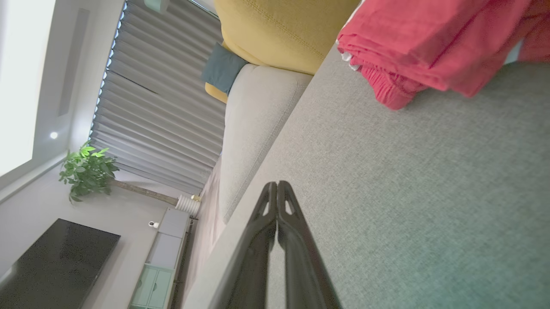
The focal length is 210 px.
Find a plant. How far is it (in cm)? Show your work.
Position in the image: (86, 171)
Opposite edges: (78, 152), (99, 192)
Apparent span = √((99 − 78)² + (192 − 152)²) = 45 px
True span ≈ 65.7 cm
Distance = focal length × true span / apparent span = 210 × 65.7 / 45 = 306.6 cm
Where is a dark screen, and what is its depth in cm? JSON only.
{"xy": [52, 262], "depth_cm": 207.2}
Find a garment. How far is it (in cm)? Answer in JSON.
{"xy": [429, 46], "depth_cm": 10.1}
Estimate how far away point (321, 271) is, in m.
0.060
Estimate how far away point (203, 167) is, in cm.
405.9
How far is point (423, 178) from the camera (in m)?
0.133
